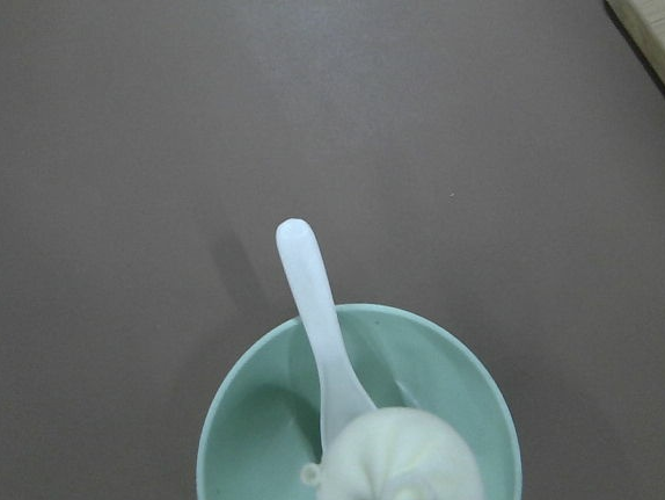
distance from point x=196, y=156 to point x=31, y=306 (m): 0.12
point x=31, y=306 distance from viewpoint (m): 0.29
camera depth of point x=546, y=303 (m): 0.30
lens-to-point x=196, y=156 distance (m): 0.32
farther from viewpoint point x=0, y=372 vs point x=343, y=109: point x=343, y=109
